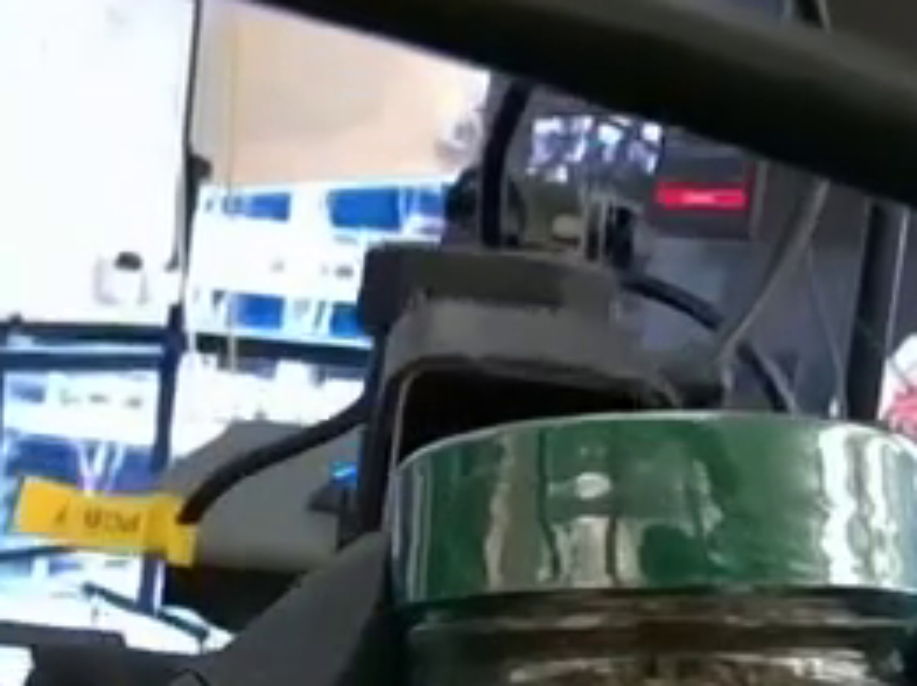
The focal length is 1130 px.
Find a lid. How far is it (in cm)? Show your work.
Location: (614, 502)
Edges: (663, 414), (665, 589)
Apparent span = sqrt((665 - 663)^2 + (589 - 414)^2) = 175 px
Real span ≈ 1.2 cm
Distance = focal length * real span / apparent span = 1130 * 1.2 / 175 = 7.7 cm
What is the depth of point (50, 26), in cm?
232.9
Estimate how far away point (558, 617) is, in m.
0.076
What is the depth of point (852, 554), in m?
0.076
